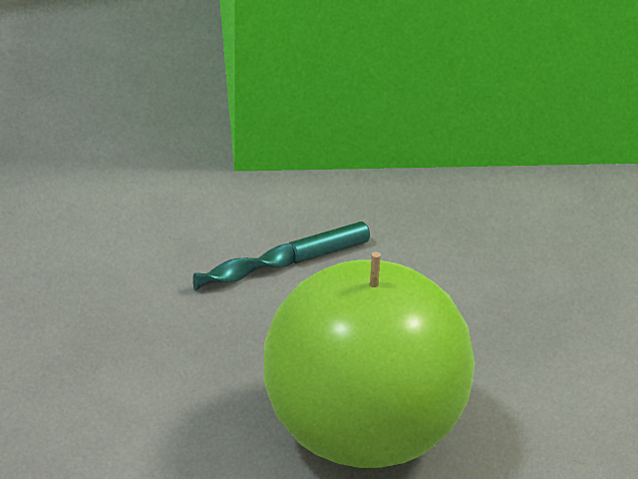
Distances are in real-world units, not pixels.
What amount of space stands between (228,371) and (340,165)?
0.13 meters

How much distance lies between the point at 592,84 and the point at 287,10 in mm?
121

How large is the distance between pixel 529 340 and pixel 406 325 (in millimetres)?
93

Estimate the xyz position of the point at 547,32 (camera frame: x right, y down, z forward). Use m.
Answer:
(0.084, -0.076, 0.513)

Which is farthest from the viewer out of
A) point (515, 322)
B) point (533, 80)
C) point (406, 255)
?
point (533, 80)

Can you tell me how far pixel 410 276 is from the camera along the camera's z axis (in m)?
0.39

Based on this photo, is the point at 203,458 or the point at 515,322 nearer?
the point at 203,458

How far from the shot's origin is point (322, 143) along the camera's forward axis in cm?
53.1

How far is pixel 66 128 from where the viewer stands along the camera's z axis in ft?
1.83

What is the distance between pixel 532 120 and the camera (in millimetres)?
534

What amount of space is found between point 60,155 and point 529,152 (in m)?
0.18

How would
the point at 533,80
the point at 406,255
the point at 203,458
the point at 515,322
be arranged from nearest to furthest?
the point at 203,458 → the point at 515,322 → the point at 406,255 → the point at 533,80

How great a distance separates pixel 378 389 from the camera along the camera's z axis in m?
0.37

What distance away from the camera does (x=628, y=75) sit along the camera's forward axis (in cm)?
52.7

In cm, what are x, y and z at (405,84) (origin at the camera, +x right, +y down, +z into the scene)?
(3.2, -5.8, 52.0)

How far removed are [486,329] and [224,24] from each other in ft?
0.69

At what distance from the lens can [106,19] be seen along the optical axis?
0.64 meters

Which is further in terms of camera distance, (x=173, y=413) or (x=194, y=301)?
(x=194, y=301)

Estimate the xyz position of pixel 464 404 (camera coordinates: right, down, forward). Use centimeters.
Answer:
(4.1, 4.6, 39.0)

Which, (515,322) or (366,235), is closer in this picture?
(515,322)

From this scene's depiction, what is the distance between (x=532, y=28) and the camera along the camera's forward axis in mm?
512

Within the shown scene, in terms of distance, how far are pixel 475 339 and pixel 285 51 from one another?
0.429 feet

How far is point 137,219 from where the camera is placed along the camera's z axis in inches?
19.88
